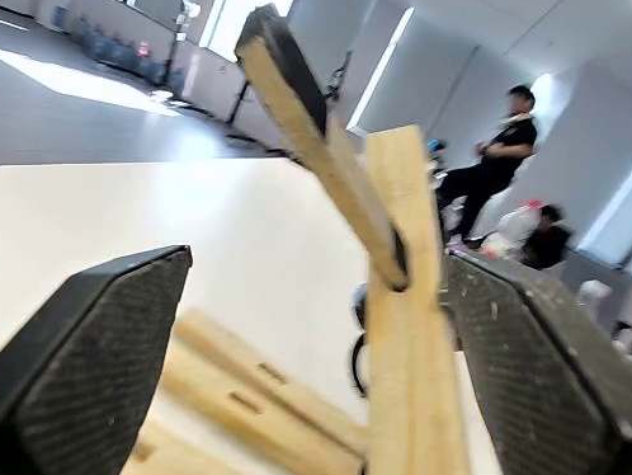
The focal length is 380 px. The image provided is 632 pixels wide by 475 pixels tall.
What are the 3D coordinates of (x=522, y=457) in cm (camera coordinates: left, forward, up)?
(-3.4, 6.2, -3.6)

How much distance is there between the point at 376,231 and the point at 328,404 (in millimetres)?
255

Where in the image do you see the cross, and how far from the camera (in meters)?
(396,297), 0.189 meters

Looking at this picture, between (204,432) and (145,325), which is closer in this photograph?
(145,325)

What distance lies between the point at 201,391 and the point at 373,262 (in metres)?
0.212

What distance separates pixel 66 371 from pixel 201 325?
1.116 ft

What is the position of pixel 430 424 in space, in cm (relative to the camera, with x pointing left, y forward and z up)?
(-4.8, 15.8, -7.8)

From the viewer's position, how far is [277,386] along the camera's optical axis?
353mm

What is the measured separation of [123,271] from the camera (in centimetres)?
7.2

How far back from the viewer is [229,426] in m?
0.310

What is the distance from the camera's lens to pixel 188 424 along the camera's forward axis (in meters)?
0.305

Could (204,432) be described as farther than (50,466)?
Yes

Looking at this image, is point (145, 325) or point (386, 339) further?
point (386, 339)

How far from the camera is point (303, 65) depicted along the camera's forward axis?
0.122 meters

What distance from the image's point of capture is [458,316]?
0.283 ft

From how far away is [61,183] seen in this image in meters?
0.537

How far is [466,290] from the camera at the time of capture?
8.2cm

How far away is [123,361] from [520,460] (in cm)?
7.0
